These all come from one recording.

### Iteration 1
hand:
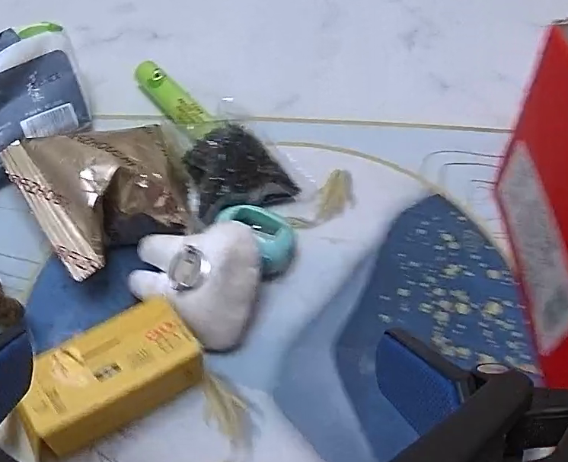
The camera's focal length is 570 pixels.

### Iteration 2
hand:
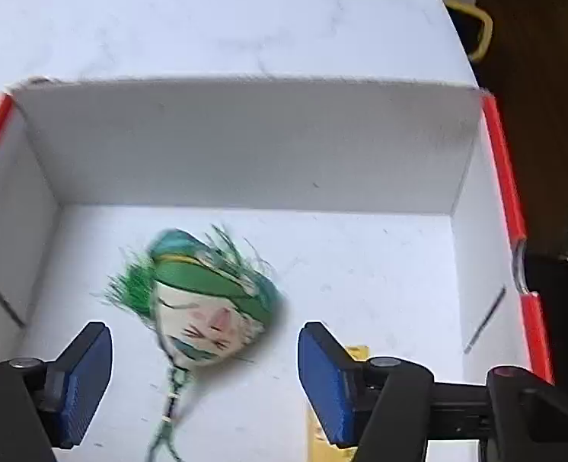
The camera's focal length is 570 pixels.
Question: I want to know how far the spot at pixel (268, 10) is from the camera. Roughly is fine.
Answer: 52 cm

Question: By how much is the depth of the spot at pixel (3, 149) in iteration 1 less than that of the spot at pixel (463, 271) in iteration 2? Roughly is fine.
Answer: 5 cm

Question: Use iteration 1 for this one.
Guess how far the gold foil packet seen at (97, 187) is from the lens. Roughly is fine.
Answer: 24 cm

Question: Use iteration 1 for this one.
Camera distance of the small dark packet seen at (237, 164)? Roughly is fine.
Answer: 28 cm

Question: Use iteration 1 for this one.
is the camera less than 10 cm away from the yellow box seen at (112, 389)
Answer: no

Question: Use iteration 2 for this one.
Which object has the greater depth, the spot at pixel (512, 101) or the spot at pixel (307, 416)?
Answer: the spot at pixel (512, 101)

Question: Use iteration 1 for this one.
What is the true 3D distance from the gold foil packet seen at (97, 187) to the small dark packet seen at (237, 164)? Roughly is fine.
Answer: 7 cm

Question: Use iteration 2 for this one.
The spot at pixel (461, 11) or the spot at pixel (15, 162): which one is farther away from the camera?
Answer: the spot at pixel (461, 11)

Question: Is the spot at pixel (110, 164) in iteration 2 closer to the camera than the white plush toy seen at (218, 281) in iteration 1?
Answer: no

